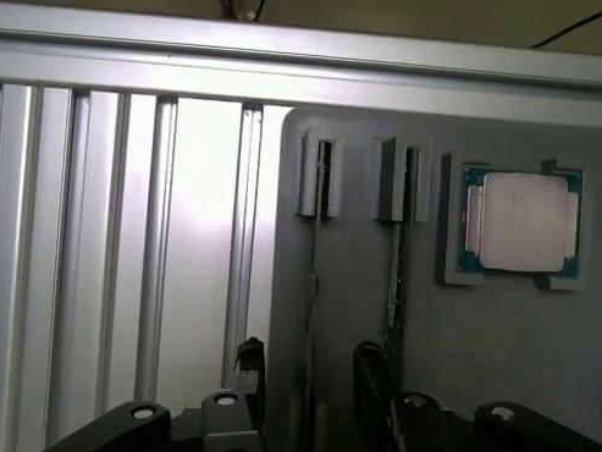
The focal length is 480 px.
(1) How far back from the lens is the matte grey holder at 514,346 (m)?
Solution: 0.225 meters
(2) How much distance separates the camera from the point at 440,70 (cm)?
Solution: 22.9 centimeters
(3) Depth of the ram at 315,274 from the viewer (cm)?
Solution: 20.1 centimeters
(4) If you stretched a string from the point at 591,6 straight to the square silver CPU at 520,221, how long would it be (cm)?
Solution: 123.9 centimeters
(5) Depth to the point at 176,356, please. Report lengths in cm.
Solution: 21.9 centimeters
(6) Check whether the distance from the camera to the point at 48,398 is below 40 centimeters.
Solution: yes
